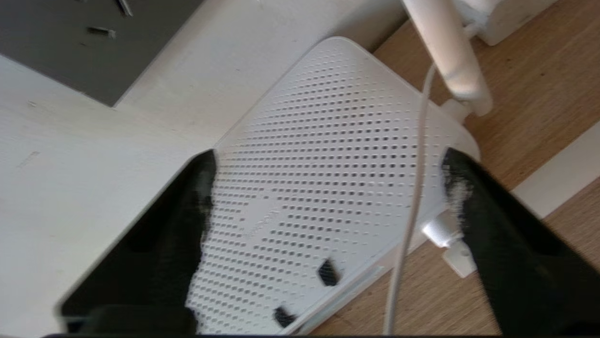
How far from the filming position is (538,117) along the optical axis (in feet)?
0.467

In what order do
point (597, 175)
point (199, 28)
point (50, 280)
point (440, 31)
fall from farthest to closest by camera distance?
point (50, 280), point (199, 28), point (597, 175), point (440, 31)

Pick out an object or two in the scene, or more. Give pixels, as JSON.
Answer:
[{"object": "router", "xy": [322, 179]}]

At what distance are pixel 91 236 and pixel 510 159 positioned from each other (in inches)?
10.13

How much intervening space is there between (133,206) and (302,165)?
12.6cm

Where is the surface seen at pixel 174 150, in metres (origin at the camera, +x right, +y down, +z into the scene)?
(-0.083, -0.012, 0.205)

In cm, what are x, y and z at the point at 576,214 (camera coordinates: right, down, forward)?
(11.3, 1.9, 12.6)

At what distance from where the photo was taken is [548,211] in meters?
0.130

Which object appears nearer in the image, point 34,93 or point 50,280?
point 34,93

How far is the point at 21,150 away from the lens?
0.160m

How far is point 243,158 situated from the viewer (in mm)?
199

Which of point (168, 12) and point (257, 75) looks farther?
point (257, 75)

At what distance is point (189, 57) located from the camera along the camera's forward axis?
0.571 feet

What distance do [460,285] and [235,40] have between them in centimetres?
17.4

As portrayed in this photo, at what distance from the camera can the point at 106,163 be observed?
188mm

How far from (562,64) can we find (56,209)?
0.931 feet

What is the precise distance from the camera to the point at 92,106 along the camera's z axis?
164mm

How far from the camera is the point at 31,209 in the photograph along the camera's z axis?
0.182 m
